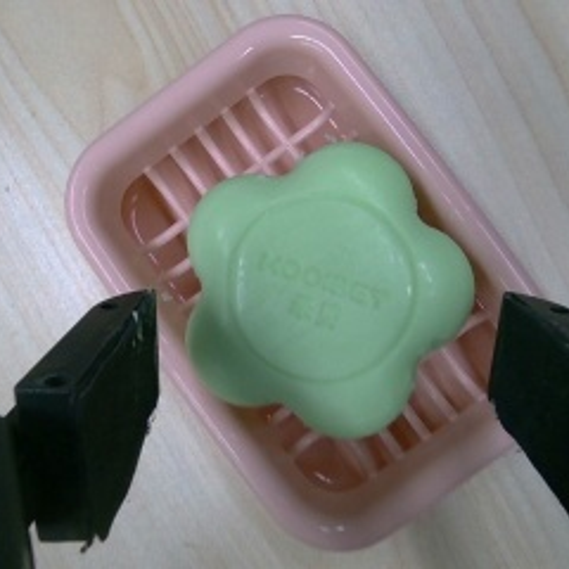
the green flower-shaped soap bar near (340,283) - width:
57 mm.
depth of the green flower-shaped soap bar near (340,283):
105 mm.
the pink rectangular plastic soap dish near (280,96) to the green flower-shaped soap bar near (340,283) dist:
65 mm.
